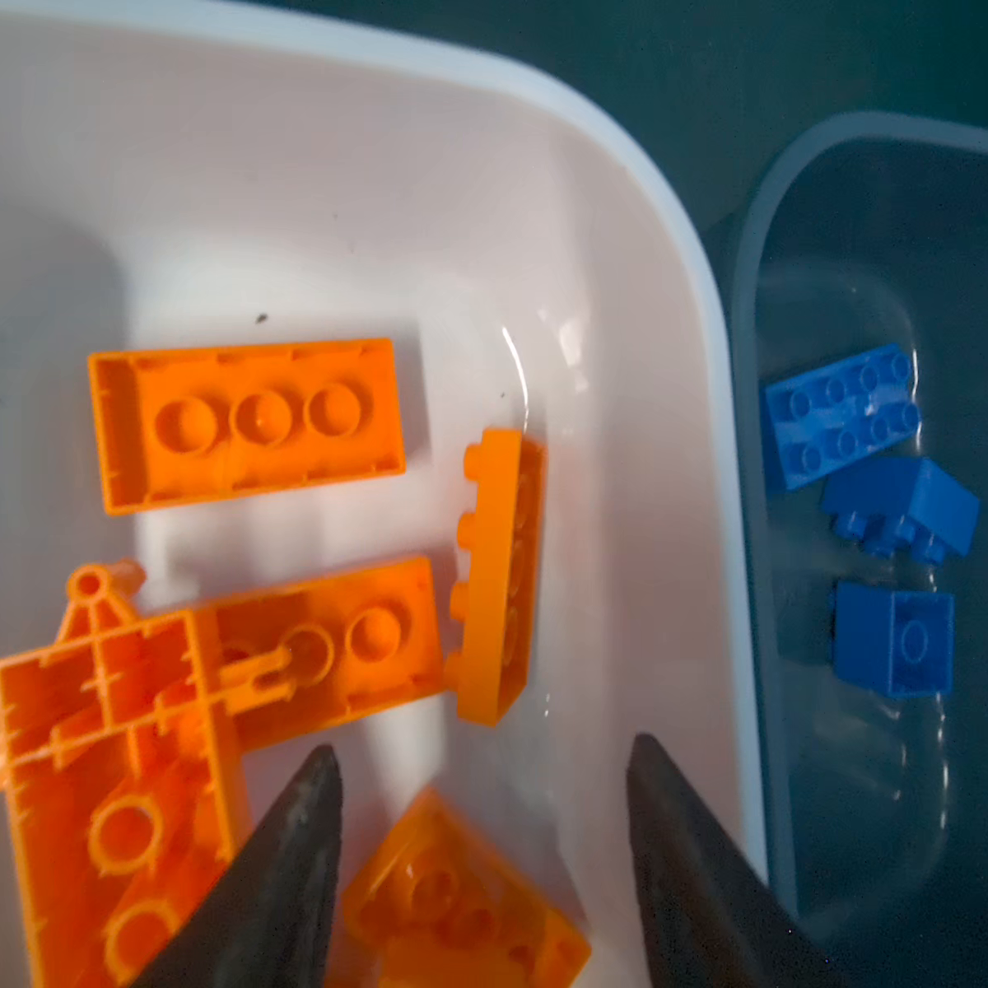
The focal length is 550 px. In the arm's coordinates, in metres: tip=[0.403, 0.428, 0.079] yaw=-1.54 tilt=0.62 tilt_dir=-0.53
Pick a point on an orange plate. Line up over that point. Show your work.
Orange plate: at (219, 423)
Where the gripper would land: (402, 687)
Offset right in the picture ≈ -0.042 m
Offset up in the picture ≈ 0.059 m
Picture right, in the arm's axes = (cos(yaw), sin(yaw)) = (cos(-1.54), sin(-1.54)) = (0.031, -1.000)
Picture up, in the arm's axes = (-sin(yaw), cos(yaw)) = (1.000, 0.031)
Move = offset right × picture right + offset up × picture up = -0.042 × (0.031, -1.000) + 0.059 × (1.000, 0.031) = (0.058, 0.044) m
Target = tip + move = (0.403, 0.428) + (0.058, 0.044) = (0.461, 0.472) m
Length of the move = √(0.058² + 0.044²) = 0.073 m
Lined up before the move (within 0.02 m)? 0.073 ≥ 0.02, so no
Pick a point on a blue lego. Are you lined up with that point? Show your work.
Blue lego: at (840, 413)
Where the gripper would land: (402, 687)
Offset right in the picture ≈ 0.144 m
Offset up in the picture ≈ 0.067 m
Picture right, in the arm's axes = (cos(yaw), sin(yaw)) = (cos(-1.54), sin(-1.54)) = (0.031, -1.000)
Picture up, in the arm's axes = (-sin(yaw), cos(yaw)) = (1.000, 0.031)
Move = offset right × picture right + offset up × picture up = 0.144 × (0.031, -1.000) + 0.067 × (1.000, 0.031) = (0.071, -0.142) m
Target = tip + move = (0.403, 0.428) + (0.071, -0.142) = (0.474, 0.286) m
Length of the move = √(0.071² + (-0.142)²) = 0.159 m
Lined up (within 0.02 m)? 0.159 ≥ 0.02, so no
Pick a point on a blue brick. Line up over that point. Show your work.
Blue brick: at (894, 502)
Where the gripper would land: (402, 687)
Offset right in the picture ≈ 0.162 m
Offset up in the picture ≈ 0.039 m
Picture right, in the arm's axes = (cos(yaw), sin(yaw)) = (cos(-1.54), sin(-1.54)) = (0.031, -1.000)
Picture up, in the arm's axes = (-sin(yaw), cos(yaw)) = (1.000, 0.031)
Move = offset right × picture right + offset up × picture up = 0.162 × (0.031, -1.000) + 0.039 × (1.000, 0.031) = (0.044, -0.161) m
Target = tip + move = (0.403, 0.428) + (0.044, -0.161) = (0.447, 0.267) m
Length of the move = √(0.044² + (-0.161)²) = 0.167 m
Lined up before the move (within 0.02 m)? 0.167 ≥ 0.02, so no
